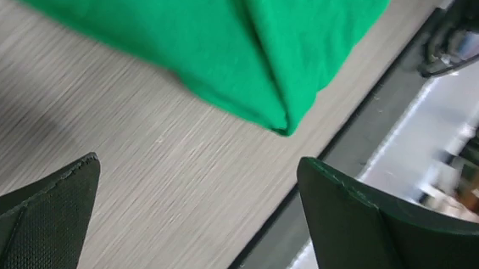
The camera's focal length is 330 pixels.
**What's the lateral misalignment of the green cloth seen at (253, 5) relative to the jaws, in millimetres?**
26 millimetres to the right

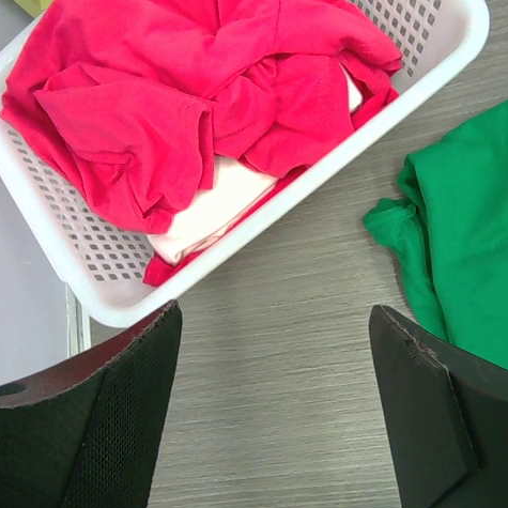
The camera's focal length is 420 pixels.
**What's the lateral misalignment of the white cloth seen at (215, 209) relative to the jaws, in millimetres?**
55 millimetres to the left

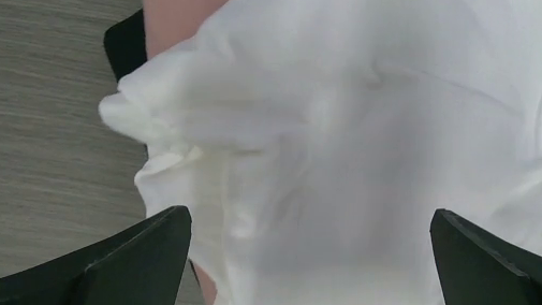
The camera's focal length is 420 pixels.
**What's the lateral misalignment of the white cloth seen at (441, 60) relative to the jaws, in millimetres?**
58 millimetres to the right

